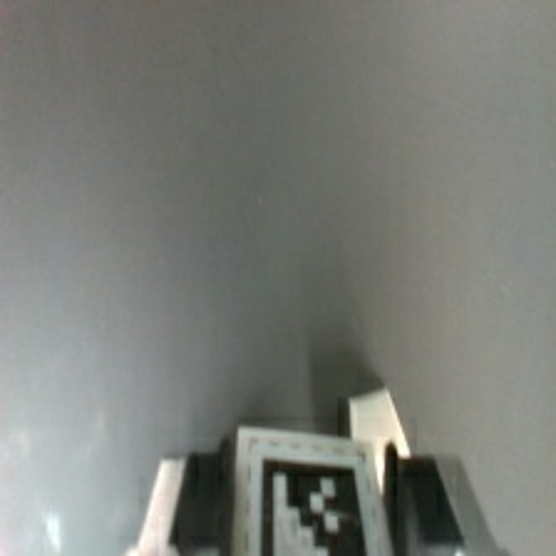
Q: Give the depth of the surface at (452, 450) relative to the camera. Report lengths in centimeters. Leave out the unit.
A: 21.7
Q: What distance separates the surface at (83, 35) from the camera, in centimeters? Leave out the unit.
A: 15.2
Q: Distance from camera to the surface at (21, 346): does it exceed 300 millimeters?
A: no
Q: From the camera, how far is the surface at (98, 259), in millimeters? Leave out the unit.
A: 174
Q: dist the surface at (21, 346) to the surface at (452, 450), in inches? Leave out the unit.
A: 8.7
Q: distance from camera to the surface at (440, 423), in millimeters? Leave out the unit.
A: 212
